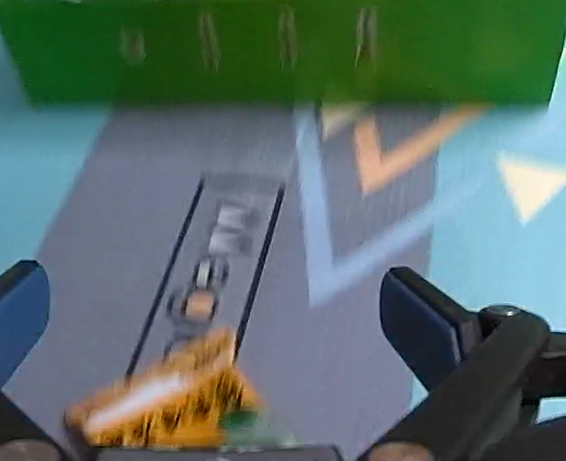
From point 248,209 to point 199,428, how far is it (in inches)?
4.15

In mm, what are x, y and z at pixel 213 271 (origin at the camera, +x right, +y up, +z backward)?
(-28, -17, -257)

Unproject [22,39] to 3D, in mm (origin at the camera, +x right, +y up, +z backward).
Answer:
(-127, 91, -284)

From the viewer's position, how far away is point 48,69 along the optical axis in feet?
0.98

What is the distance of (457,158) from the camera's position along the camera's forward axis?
0.28 meters

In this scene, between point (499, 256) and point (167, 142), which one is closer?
point (499, 256)

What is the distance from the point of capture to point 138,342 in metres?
0.24

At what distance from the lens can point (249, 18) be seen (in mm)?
264

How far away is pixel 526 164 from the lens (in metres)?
0.27

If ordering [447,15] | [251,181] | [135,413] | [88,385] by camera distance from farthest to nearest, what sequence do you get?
[251,181] → [447,15] → [88,385] → [135,413]

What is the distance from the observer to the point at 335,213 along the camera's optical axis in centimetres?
26.9

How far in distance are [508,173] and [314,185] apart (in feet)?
0.29

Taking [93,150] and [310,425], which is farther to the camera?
[93,150]

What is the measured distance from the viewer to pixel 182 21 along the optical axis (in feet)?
0.88

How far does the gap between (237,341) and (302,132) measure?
10.9 cm

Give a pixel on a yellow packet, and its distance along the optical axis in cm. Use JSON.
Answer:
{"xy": [165, 401], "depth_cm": 20.9}

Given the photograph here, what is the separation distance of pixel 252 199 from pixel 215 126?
5.0cm

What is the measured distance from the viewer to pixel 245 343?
237mm
